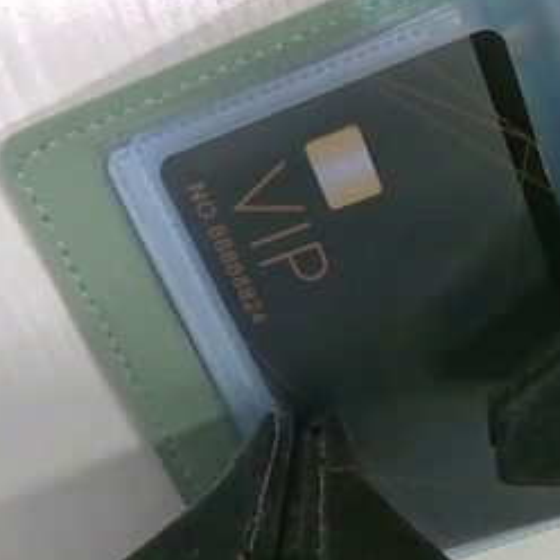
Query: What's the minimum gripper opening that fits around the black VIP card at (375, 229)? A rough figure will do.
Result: About 5 centimetres.
